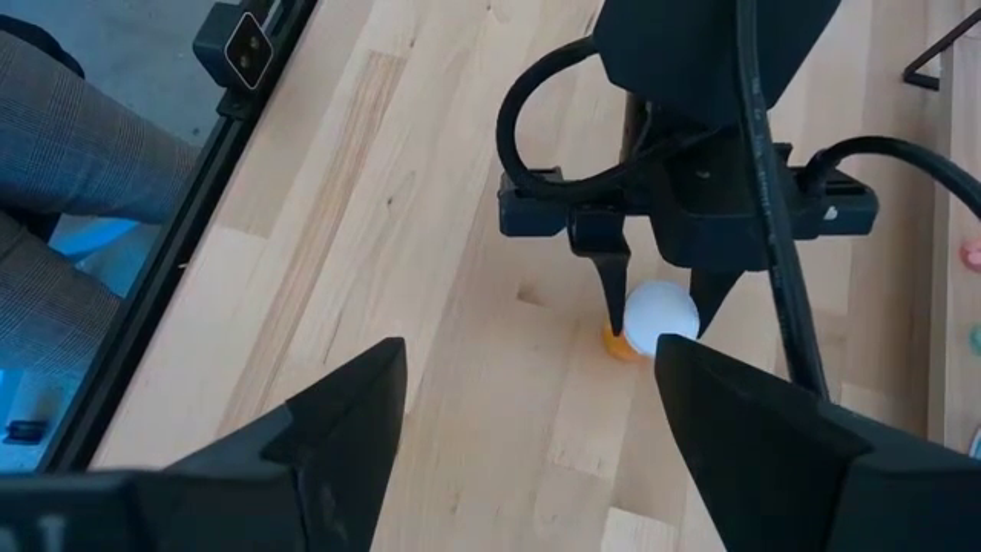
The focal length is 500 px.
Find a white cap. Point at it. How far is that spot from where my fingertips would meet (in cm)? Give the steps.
Where the fingertips would meet: pixel (536, 361), depth ≈ 10.9 cm
White cap: pixel (662, 312), depth ≈ 28.7 cm
Forward = object depth − fingertip depth = 28.7 − 10.9 = 17.8 cm
Right of the fingertips ≈ 9.0 cm
Down from the fingertips ≈ 0.2 cm
Distance = √(forward² + right² + down²) = √(17.8² + 9.0² + 0.2²) = 19.9 cm
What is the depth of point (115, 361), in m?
0.343
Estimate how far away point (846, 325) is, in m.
0.356
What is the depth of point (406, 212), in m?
0.375
